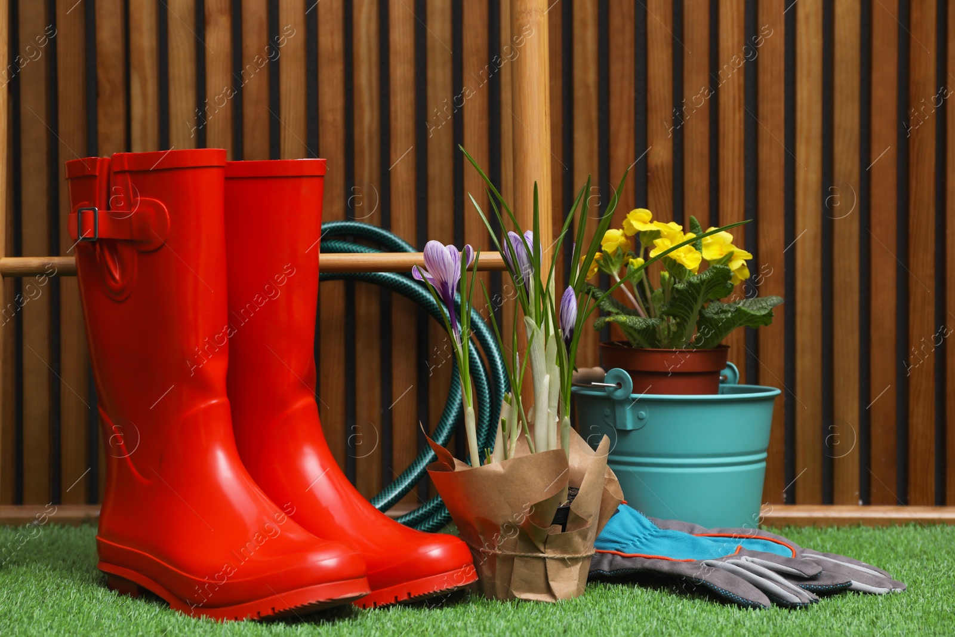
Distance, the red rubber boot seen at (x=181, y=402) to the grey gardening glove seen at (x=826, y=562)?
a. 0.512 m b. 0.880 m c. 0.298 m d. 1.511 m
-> a
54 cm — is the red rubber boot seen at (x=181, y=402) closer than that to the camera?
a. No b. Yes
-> a
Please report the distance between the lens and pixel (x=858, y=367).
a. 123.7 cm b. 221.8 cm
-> a
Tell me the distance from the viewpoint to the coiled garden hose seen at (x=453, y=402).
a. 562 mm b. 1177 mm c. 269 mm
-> b
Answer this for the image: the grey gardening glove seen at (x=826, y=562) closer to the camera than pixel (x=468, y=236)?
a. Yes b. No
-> a
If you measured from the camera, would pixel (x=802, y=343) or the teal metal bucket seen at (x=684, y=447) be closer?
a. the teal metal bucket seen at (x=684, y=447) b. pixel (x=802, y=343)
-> a
